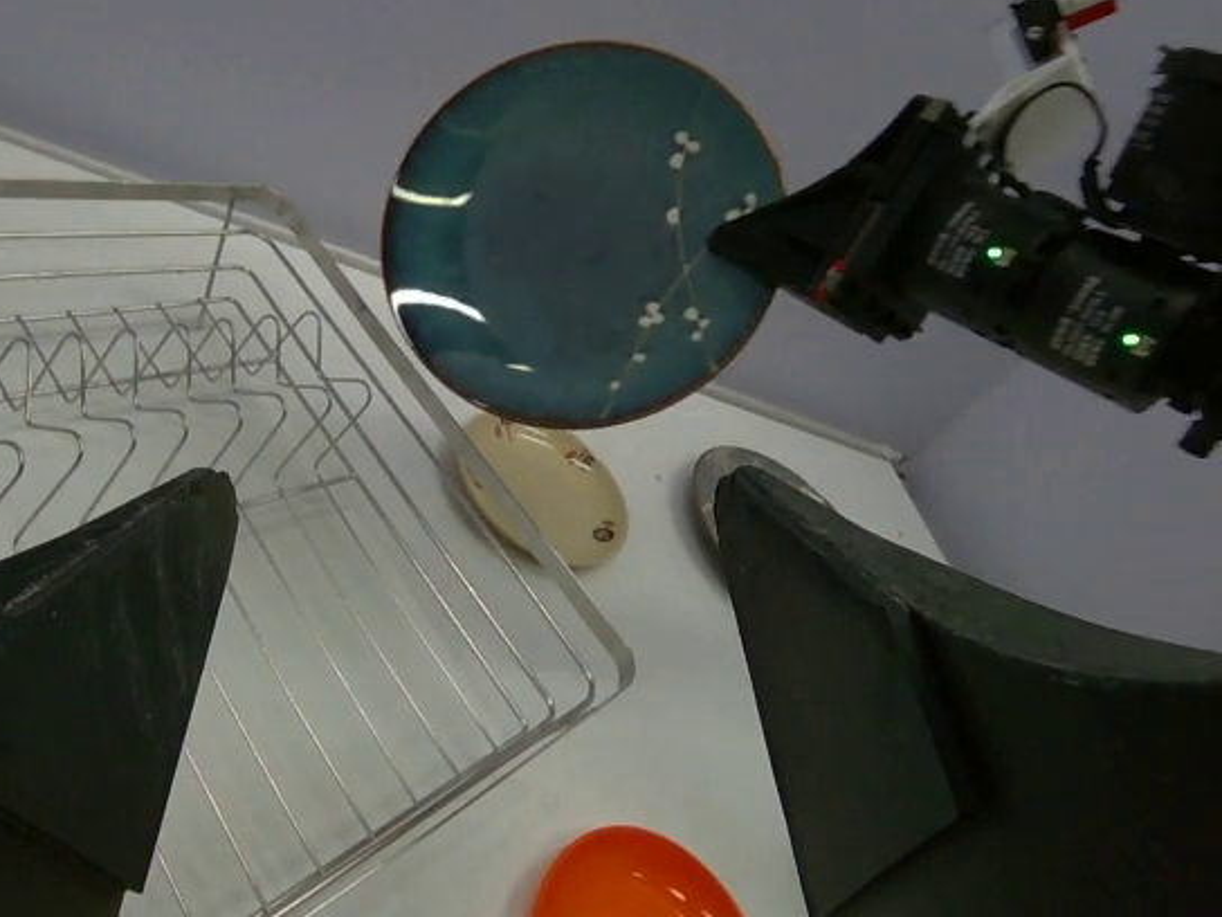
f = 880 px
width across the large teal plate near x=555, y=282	17cm
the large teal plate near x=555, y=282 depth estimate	47cm
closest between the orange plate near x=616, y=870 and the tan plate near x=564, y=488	The orange plate
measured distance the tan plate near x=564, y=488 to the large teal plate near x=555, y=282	27cm
